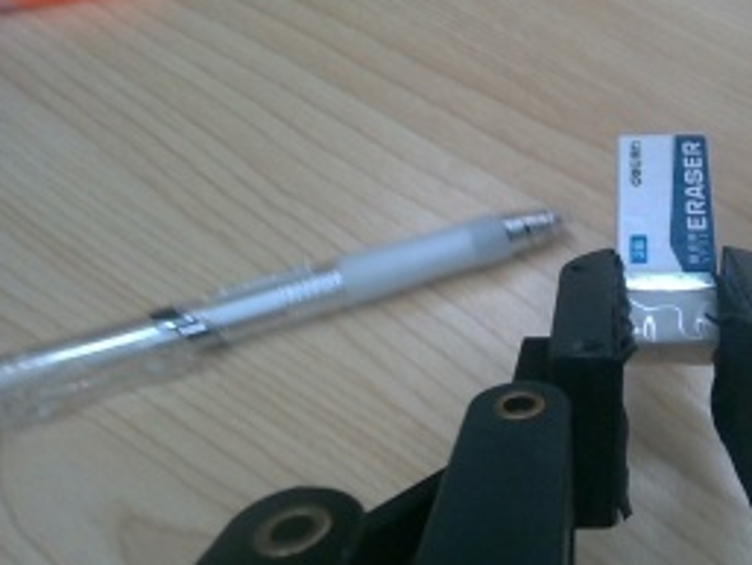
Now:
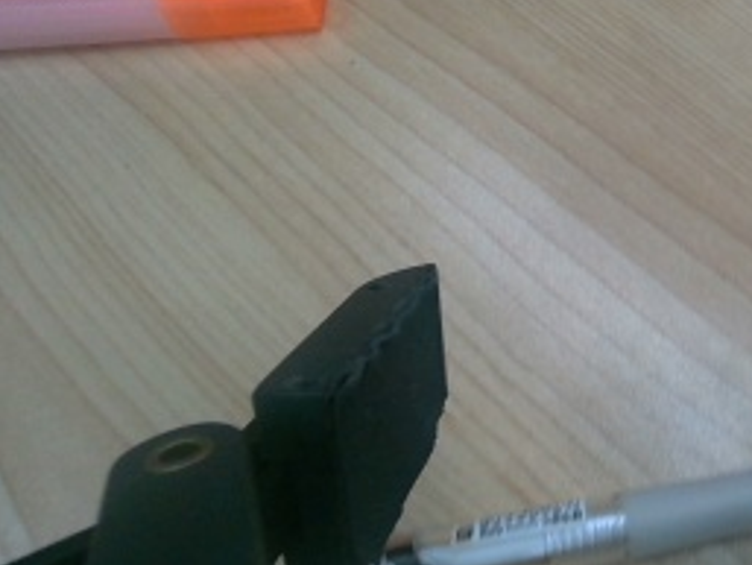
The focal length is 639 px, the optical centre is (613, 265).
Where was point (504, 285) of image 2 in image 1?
[278, 143]
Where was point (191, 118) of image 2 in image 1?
[28, 62]
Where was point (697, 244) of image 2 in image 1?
[435, 95]
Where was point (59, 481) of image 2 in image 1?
out of view
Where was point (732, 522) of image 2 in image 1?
[428, 263]
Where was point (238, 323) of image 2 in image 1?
[60, 197]
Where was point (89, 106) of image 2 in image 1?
out of view
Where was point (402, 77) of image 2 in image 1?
[207, 13]
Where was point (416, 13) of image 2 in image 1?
out of view
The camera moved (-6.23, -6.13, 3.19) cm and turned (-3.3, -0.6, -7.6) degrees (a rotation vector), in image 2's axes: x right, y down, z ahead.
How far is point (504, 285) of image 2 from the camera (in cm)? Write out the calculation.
In image 1: (278, 143)
Lens distortion: small
Without the rotation = (278, 143) rotated by (3.3, 0.6, 7.6) degrees = (303, 62)
Parallax in y = 62 - 285 = -223 px
Pixels from centre = 62 - 265 = -203 px
Depth = (focal length * move down - pixels from centre * move ahead) / parallax = (639 * (-6.13) - (-203) * 3.19) / (-223) = (-3917.07 - (-647.57)) / (-223) = -3269.5 / (-223) = 14.7 cm
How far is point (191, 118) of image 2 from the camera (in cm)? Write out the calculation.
In image 1: (28, 62)
Lens distortion: small
Without the rotation = (28, 62) rotated by (3.3, 0.6, 7.6) degrees = (61, -54)
Parallax in y = -54 - 118 = -172 px
Pixels from centre = -54 - 265 = -319 px
Depth = (focal length * move down - pixels from centre * move ahead) / parallax = (639 * (-6.13) - (-319) * 3.19) / (-172) = (-3917.07 - (-1017.61)) / (-172) = -2899.46 / (-172) = 16.9 cm
